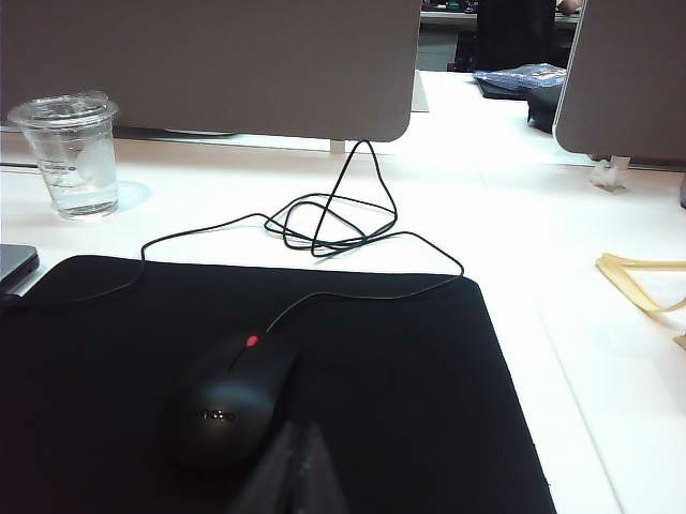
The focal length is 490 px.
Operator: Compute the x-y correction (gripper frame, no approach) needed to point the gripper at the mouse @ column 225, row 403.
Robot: Left: 2 inches; down: 5 inches
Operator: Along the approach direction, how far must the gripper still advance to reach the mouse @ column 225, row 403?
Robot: 4 inches
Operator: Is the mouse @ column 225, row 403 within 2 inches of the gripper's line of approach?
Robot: No
